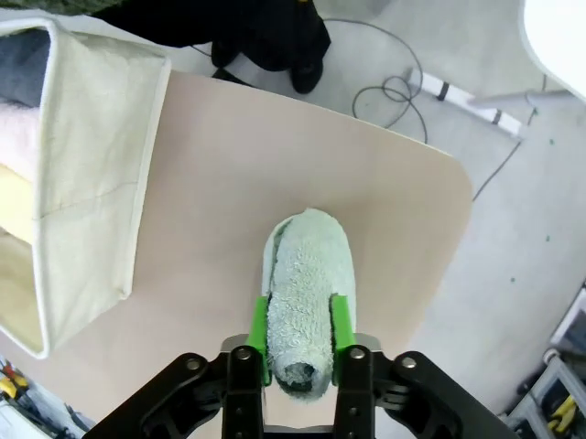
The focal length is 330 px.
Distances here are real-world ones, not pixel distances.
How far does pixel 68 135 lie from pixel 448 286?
4.459 ft

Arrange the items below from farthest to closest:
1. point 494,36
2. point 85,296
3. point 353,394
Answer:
point 494,36 > point 85,296 > point 353,394

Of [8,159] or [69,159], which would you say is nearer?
[69,159]

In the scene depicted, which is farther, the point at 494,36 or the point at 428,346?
the point at 428,346

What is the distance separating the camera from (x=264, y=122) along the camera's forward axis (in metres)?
0.280

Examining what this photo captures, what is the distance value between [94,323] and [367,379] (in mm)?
417

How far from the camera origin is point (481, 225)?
116.0cm

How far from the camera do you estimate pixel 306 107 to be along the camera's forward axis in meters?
0.272

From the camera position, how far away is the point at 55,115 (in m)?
0.163

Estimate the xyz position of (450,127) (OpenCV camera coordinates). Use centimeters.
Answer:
(56.1, -35.9, 107.2)

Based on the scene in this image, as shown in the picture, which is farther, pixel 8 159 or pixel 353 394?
pixel 8 159

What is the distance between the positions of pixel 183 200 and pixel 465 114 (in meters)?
1.106

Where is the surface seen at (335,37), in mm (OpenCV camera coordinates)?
(145, -660, 1027)

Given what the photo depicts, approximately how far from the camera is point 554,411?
109.3 cm

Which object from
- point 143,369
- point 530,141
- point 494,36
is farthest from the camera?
point 530,141

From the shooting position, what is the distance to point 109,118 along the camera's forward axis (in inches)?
8.62

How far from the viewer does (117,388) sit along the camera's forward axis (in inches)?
16.36

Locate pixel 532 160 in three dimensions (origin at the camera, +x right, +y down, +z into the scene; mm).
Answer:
(938, -263, 1056)

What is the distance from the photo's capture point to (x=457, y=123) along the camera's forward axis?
106.4cm

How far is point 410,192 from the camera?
28.2 cm

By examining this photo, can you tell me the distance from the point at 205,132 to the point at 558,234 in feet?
4.886

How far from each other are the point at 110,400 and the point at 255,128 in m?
0.475

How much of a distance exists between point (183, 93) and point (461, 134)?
1.087 meters
